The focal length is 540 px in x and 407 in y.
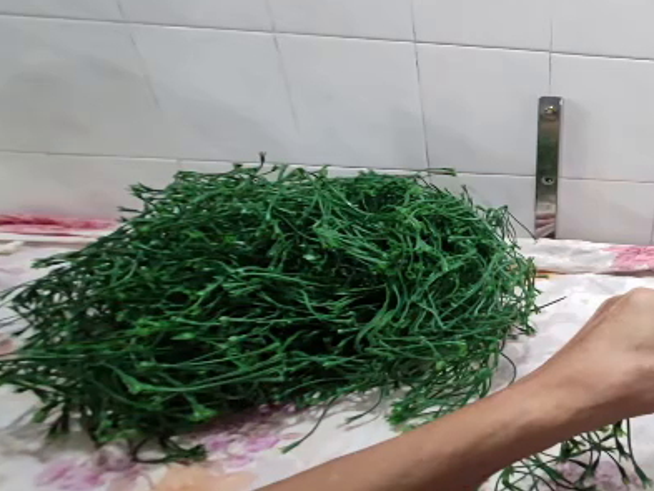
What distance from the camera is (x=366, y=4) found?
61.4 centimetres

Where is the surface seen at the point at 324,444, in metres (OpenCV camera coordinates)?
(0.001, 0.189, 0.453)

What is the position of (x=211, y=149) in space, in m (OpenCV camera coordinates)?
(-0.121, -0.154, 0.810)

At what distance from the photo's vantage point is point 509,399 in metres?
0.241

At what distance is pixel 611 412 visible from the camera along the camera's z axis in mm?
220

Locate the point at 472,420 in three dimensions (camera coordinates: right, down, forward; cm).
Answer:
(5.7, 10.2, 24.3)

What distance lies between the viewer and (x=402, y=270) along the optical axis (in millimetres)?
458

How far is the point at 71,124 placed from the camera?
33.87 inches

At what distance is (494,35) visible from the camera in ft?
1.870

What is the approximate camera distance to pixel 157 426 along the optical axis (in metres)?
0.500

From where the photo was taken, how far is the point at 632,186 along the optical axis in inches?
23.90

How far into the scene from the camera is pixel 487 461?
241 millimetres
